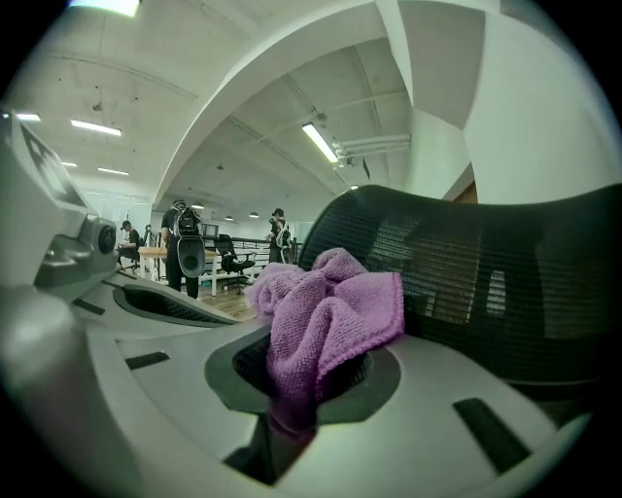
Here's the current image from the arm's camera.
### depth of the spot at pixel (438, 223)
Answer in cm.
Depth: 9.1 centimeters.

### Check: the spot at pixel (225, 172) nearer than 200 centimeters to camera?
No

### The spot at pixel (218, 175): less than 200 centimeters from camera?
No

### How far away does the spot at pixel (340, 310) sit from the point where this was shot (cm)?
I'd estimate 7.1 centimeters.

